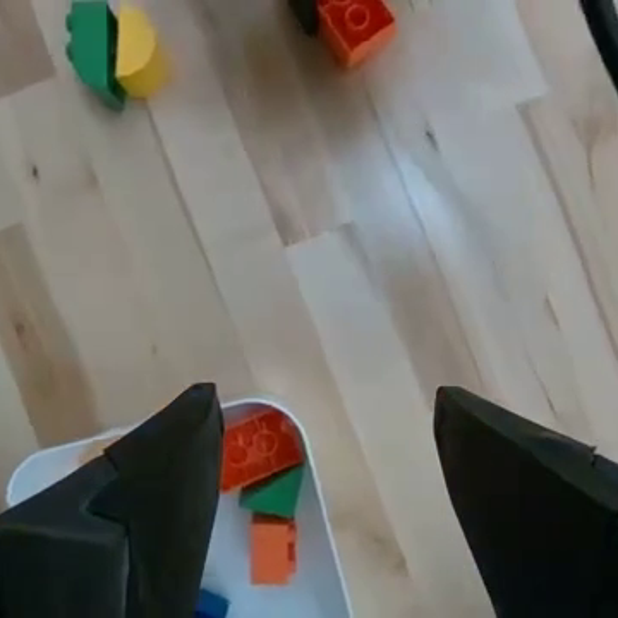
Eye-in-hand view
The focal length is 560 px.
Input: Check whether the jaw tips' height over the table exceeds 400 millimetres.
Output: no
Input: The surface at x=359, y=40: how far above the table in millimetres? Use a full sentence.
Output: Measured up from the table, the surface at x=359, y=40 is at 27 millimetres.
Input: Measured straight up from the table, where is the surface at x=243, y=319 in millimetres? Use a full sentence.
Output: The surface at x=243, y=319 is 0 millimetres above the table.
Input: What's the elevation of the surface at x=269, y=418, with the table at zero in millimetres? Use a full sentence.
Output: Relative to the table, the height of the surface at x=269, y=418 is 30 millimetres.
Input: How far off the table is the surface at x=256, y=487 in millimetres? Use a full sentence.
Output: Relative to the table, the height of the surface at x=256, y=487 is 27 millimetres.
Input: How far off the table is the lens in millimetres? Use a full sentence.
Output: The lens's height over the table is 327 millimetres.
